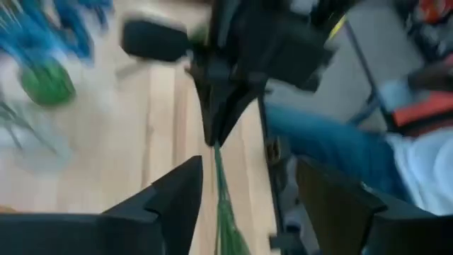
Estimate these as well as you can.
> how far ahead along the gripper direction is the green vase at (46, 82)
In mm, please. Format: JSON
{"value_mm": 247}
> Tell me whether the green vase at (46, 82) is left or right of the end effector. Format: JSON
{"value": "left"}
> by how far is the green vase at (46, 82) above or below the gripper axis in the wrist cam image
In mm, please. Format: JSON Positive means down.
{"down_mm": -6}
